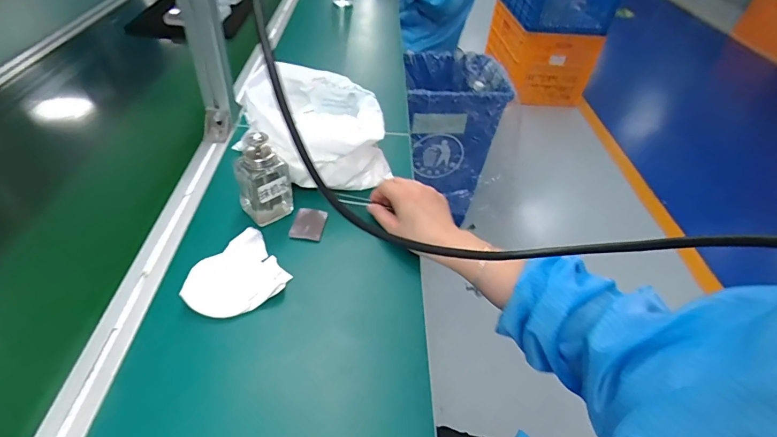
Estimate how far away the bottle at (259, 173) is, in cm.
53.4
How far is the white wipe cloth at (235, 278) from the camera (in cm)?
47.5
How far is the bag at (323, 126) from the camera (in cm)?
60.6
